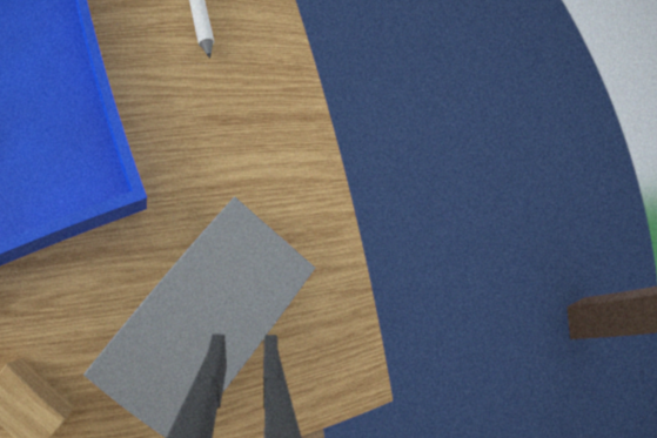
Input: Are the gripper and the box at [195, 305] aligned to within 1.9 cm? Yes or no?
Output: No.
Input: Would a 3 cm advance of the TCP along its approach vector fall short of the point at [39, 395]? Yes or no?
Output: No.
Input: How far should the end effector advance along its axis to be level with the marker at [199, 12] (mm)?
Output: 208 mm.
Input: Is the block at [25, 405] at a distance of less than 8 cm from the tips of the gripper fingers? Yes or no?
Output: No.
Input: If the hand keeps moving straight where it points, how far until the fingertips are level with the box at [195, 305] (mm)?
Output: 68 mm.
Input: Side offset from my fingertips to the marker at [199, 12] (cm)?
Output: Left 5.1 cm.
